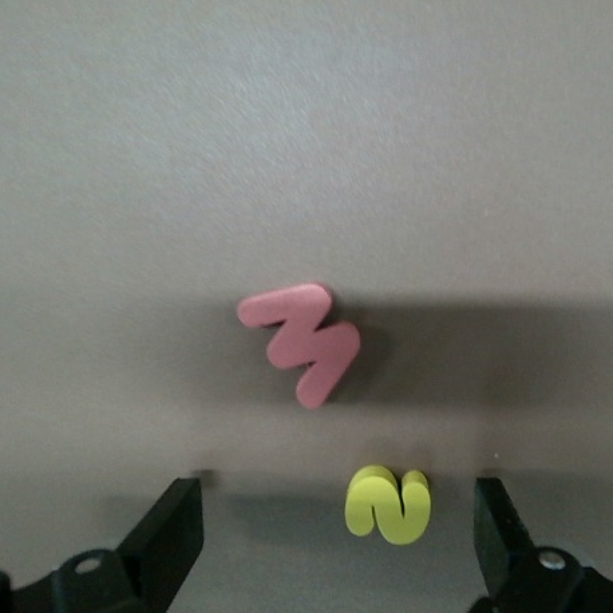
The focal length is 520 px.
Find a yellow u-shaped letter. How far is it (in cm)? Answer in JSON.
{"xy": [374, 505], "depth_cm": 14.9}
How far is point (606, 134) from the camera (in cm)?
14.2
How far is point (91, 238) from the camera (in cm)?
14.5
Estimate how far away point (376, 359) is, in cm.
15.0
